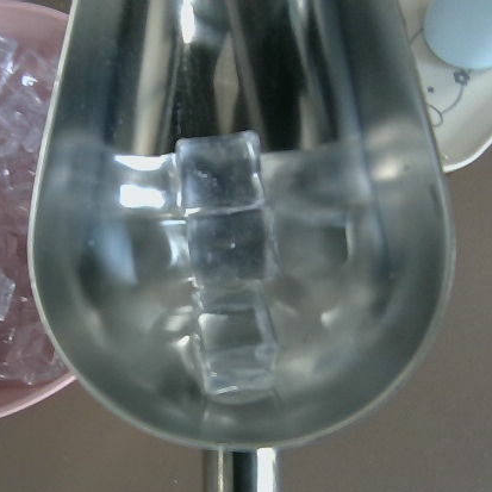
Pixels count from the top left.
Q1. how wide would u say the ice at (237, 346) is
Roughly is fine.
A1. 0.02 metres

